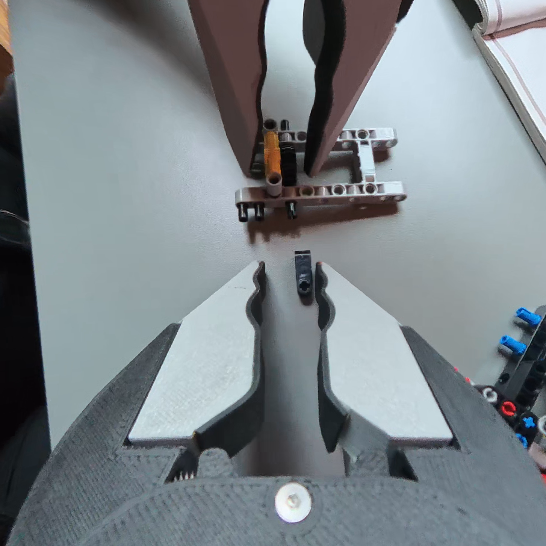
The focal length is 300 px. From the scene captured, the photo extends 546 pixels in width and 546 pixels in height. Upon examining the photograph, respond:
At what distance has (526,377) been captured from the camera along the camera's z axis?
0.374ft

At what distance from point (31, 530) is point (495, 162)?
0.727ft

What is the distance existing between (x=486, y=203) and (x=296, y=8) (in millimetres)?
172

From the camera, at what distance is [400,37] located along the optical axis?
19.3 centimetres

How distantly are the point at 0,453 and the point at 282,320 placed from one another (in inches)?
10.03

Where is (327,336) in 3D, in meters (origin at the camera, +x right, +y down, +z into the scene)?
(0.017, 0.019, 0.089)

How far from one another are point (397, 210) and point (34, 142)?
0.706 feet

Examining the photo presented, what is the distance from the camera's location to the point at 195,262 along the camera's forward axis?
0.537 ft

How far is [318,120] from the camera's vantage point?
0.441 feet

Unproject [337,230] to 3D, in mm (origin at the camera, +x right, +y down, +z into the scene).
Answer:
(35, -22, 160)

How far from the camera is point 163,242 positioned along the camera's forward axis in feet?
0.555

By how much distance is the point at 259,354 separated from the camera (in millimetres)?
84

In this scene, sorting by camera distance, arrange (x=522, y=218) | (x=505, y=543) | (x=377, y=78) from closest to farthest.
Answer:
(x=505, y=543), (x=522, y=218), (x=377, y=78)

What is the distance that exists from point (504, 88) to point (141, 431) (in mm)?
240

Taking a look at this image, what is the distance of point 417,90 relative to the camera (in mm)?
180

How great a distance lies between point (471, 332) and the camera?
0.451 feet

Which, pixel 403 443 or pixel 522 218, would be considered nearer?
pixel 403 443

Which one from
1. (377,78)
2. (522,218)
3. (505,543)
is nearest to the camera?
(505,543)

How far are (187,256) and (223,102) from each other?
76 mm

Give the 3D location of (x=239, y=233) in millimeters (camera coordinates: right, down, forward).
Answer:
(-17, -20, 166)

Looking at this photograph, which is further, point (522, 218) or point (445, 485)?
point (522, 218)

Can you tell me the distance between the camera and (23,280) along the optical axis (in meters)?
0.226

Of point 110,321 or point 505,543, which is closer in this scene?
point 505,543
